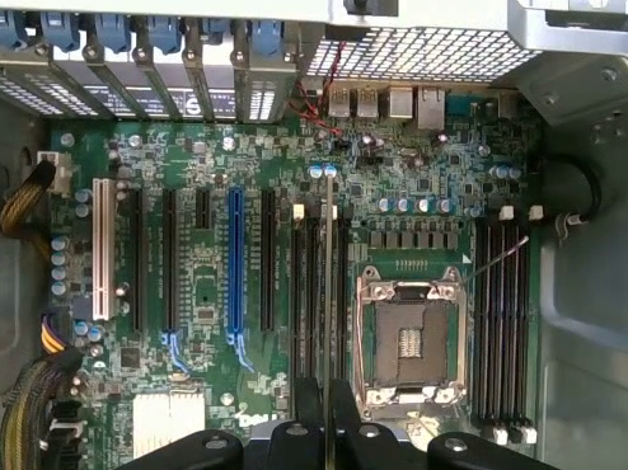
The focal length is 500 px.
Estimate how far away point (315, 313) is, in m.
0.33
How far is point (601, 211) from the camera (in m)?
0.28
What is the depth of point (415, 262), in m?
0.33
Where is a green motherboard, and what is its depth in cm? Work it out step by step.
Pixel: (413, 191)
Opposite edges: (53, 300), (476, 270)
Span in the image = √((476 - 53)² + (300 - 270)²) = 424 px
Real span ≈ 27.6 cm
Distance from the camera = focal length × real span / span in the image = 500 × 27.6 / 424 = 32.5 cm
